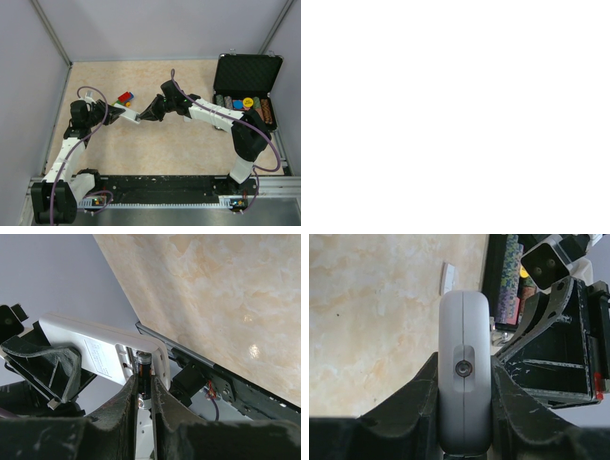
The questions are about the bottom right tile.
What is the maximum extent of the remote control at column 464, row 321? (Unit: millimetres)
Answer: 51 millimetres
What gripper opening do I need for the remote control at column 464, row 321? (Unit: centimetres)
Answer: 1.6 centimetres
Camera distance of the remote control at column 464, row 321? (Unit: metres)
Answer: 0.103 metres
